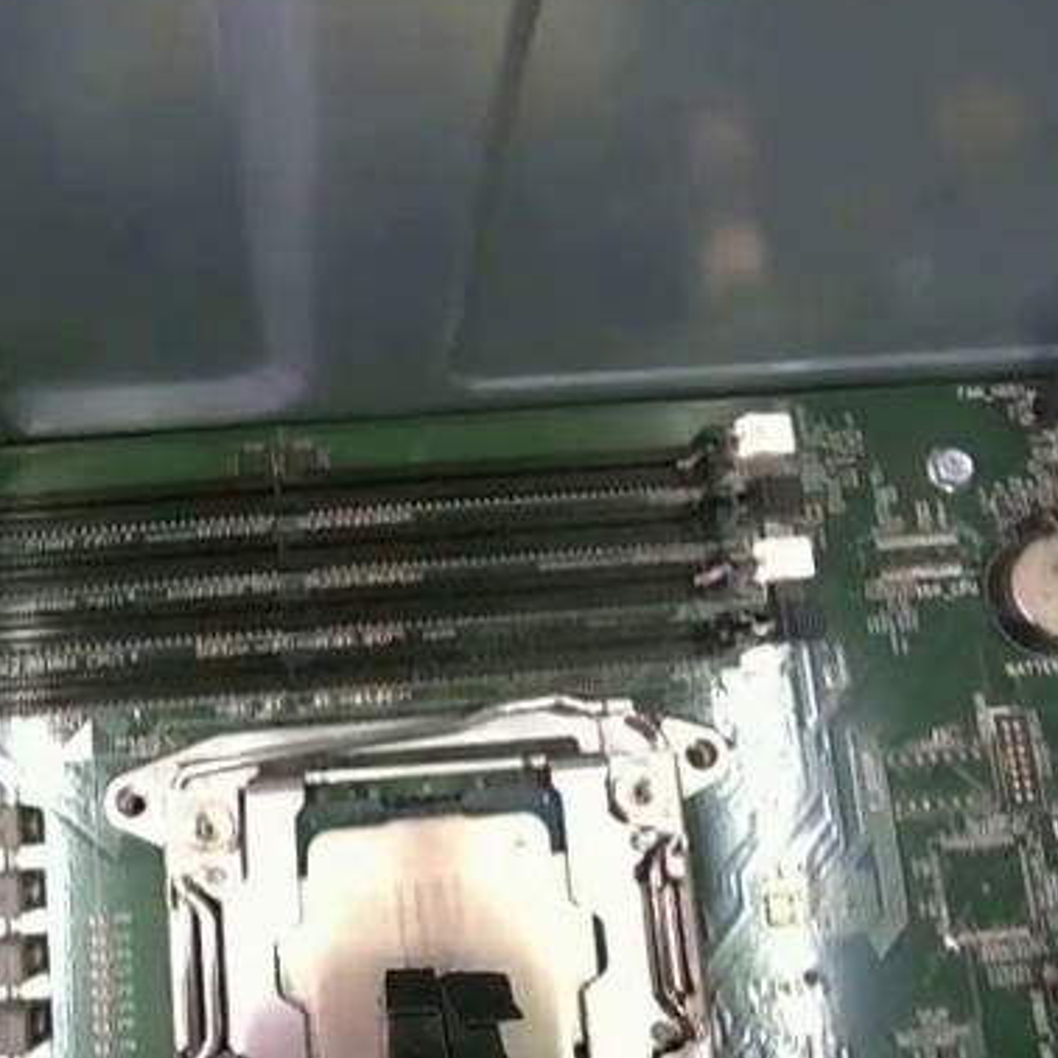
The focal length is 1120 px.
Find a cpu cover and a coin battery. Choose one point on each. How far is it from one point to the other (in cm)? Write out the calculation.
Cpu cover: pixel (242, 855), depth ≈ 17.6 cm
Coin battery: pixel (1053, 586), depth ≈ 18.7 cm
Difference in the image plane ≈ 14.3 cm
Depth difference = 18.7 − 17.6 = 1.1 cm
Distance = √(difference in the image plane² + depth difference²) = √(14.3² + 1.1²) = 14.3 cm
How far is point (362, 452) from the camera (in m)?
0.192
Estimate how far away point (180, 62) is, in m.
0.107
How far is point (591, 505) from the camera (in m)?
0.190
